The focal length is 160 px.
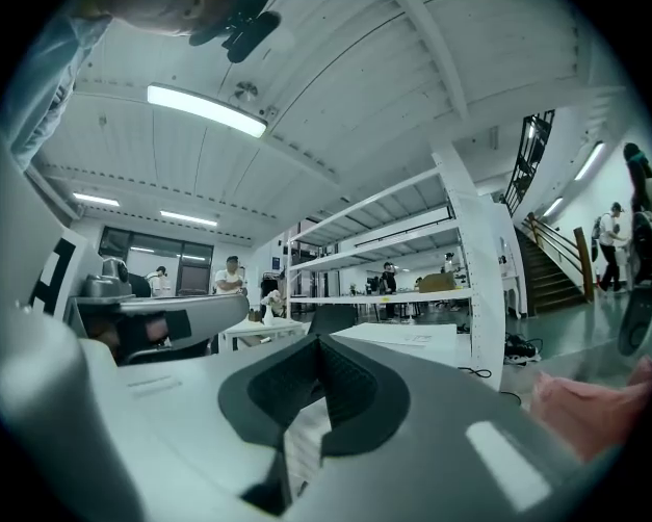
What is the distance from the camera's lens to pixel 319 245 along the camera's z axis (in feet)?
8.334

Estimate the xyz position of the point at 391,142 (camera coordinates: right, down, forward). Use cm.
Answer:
(86.5, -154.4, 168.1)

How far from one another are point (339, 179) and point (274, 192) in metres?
1.243

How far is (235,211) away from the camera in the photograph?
302.2cm

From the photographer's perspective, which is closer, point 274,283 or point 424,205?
point 424,205

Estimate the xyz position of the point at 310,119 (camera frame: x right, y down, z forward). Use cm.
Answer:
(-16.7, -157.0, 137.2)

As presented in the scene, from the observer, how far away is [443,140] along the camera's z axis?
3.946ft

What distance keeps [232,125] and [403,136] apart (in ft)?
6.397

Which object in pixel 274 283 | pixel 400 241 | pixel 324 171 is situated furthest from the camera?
pixel 274 283

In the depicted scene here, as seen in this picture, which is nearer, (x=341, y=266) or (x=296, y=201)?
(x=341, y=266)

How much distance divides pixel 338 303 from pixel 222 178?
103.65 inches

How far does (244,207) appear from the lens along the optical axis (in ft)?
10.116

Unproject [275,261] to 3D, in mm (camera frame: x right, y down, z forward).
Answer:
(-1683, 20, 5039)

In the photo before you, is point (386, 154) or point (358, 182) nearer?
point (386, 154)

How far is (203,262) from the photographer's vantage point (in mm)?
4149

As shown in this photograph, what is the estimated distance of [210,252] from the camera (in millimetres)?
4318

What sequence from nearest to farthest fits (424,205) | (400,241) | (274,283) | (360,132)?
1. (400,241)
2. (424,205)
3. (360,132)
4. (274,283)

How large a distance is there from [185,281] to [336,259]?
485.6 cm

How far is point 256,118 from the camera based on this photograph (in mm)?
1025

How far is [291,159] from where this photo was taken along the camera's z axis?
173.2cm

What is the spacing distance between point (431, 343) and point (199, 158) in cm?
298.2

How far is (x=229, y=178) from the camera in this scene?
7.068 feet

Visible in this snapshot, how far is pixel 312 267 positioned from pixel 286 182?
156.9cm
